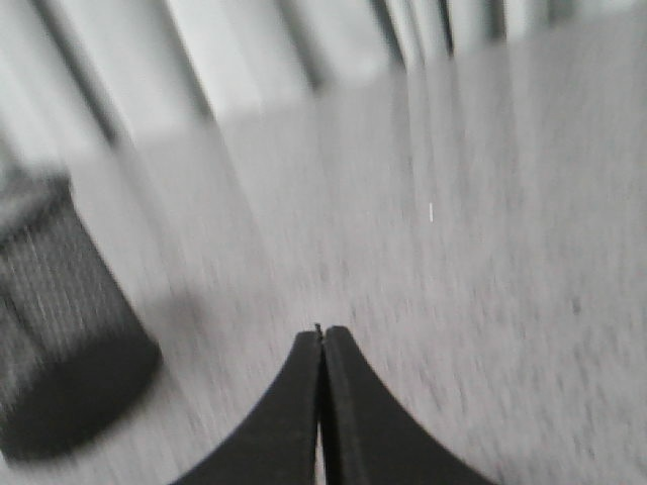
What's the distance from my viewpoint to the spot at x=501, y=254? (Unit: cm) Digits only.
24.1

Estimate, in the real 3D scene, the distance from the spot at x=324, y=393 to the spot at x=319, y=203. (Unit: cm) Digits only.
26.7

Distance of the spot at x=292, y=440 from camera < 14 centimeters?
yes

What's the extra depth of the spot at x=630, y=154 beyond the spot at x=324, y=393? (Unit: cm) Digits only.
18.8

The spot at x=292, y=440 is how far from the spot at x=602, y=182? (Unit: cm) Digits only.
25.4

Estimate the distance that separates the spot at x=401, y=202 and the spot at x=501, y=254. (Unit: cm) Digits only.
9.0

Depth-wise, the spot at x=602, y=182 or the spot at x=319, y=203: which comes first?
spot at x=602, y=182

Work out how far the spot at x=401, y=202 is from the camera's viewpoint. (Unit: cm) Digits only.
31.8

